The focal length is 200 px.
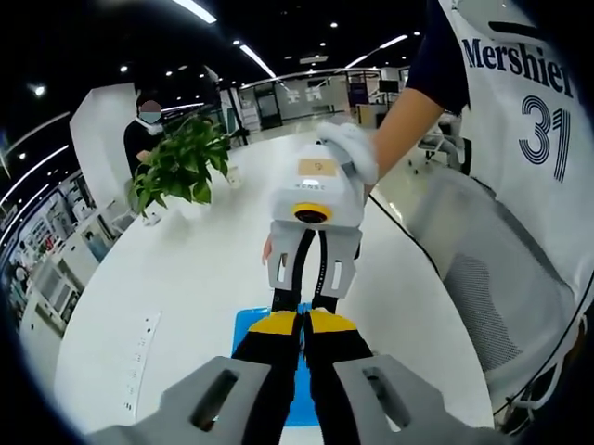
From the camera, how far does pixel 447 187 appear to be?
310 mm

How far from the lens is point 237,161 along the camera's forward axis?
119.1 centimetres

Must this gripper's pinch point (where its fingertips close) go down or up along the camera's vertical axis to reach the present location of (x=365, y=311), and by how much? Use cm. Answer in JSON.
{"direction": "down", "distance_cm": 7.9}

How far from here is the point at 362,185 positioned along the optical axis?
0.147m

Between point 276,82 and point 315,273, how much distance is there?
21.472ft

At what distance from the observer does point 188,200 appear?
529 millimetres

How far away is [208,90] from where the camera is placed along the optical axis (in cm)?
133.9

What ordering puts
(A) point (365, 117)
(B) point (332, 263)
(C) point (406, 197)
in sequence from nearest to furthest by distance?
(B) point (332, 263), (C) point (406, 197), (A) point (365, 117)

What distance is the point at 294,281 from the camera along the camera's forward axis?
174mm

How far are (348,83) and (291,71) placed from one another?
181.7cm

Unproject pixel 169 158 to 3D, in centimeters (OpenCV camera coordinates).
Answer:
(-39.9, -19.8, 47.7)

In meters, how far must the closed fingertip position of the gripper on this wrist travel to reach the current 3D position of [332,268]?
0.062

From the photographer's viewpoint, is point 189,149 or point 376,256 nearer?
point 376,256

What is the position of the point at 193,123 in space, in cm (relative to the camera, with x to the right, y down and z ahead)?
(-35.1, -32.9, 51.3)

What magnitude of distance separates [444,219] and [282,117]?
6.420 m

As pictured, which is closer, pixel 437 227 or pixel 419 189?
pixel 437 227

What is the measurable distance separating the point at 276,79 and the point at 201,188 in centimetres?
626.7

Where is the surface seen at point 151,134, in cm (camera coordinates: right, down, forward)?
(-110.0, -66.0, 102.8)

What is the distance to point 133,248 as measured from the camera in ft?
1.844

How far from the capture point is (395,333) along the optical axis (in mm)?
230

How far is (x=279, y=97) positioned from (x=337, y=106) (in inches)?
72.94

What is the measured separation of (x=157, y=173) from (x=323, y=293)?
591 mm

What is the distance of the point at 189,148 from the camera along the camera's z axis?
467mm

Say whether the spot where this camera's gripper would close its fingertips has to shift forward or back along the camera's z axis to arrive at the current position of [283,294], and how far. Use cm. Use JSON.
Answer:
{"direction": "forward", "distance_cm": 5.4}

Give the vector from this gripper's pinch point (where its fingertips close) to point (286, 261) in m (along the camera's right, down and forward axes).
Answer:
(-0.017, -0.024, 0.063)

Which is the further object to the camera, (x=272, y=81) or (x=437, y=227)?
(x=272, y=81)

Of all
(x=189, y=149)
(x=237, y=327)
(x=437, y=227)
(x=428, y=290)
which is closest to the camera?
(x=237, y=327)
